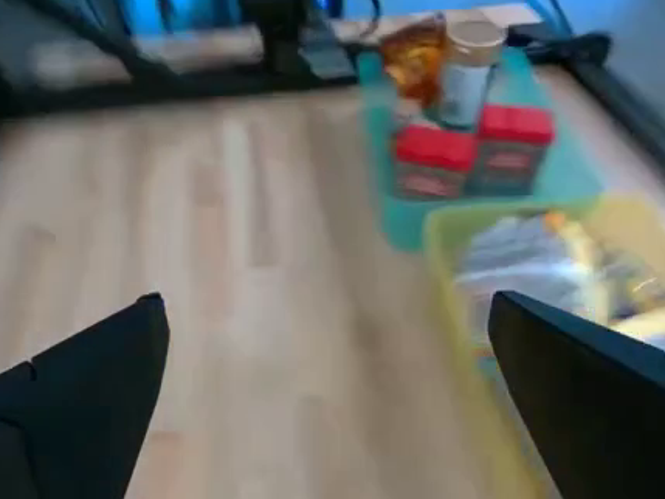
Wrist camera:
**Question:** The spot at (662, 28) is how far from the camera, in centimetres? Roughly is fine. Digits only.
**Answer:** 245

